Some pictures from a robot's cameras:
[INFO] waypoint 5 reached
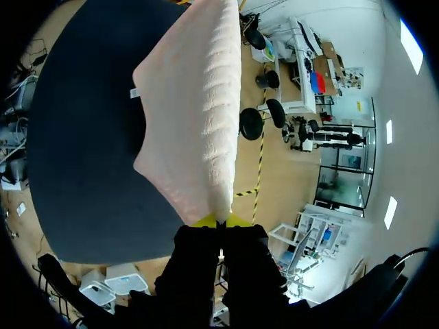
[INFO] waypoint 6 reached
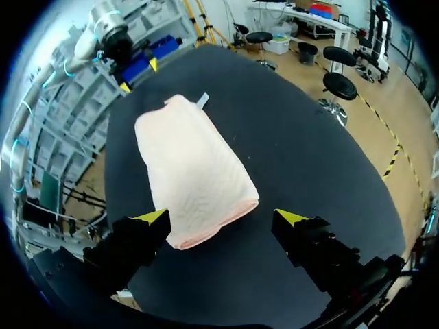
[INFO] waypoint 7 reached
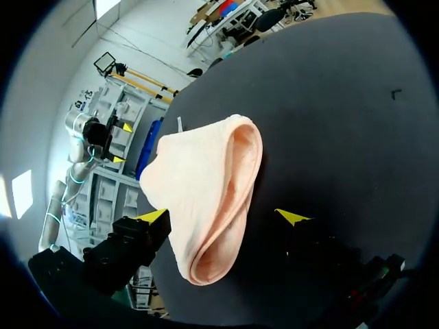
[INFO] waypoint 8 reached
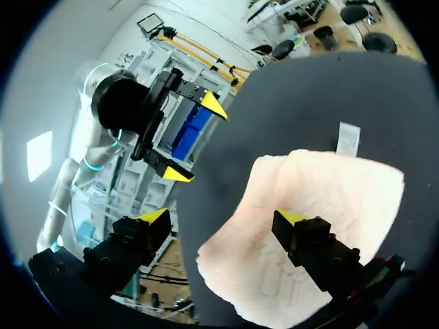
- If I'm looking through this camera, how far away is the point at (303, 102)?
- The depth is 0.24 metres.
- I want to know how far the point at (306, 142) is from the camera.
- That's 0.20 metres.
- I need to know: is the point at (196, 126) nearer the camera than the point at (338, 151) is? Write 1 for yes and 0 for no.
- 0
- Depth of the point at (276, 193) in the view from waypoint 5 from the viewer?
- Around 2.25 metres.
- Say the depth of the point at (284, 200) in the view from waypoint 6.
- Its depth is about 0.23 metres.
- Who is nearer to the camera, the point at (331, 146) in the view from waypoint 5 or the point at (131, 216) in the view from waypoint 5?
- The point at (131, 216) in the view from waypoint 5 is closer to the camera.
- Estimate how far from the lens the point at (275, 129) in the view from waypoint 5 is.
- I'd say 2.03 metres.
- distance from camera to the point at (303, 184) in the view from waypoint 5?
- Around 2.99 metres.
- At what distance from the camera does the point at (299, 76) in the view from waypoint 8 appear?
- I'd estimate 0.27 metres.
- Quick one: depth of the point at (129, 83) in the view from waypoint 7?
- Its depth is about 1.37 metres.
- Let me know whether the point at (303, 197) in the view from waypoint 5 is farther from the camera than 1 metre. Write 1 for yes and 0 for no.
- 1
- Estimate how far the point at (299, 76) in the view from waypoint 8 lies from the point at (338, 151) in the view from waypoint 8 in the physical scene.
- They're about 0.23 metres apart.
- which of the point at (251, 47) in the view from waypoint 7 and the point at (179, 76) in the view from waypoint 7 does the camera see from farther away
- The point at (179, 76) in the view from waypoint 7 is the farther one.
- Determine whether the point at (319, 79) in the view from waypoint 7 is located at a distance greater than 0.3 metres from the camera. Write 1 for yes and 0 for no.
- 0
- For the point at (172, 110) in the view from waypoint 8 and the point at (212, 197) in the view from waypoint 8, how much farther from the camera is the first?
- Roughly 1.13 metres.
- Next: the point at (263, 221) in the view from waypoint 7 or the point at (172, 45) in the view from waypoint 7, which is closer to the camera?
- The point at (263, 221) in the view from waypoint 7 sits closer.
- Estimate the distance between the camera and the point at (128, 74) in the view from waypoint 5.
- Looks like 0.33 metres.
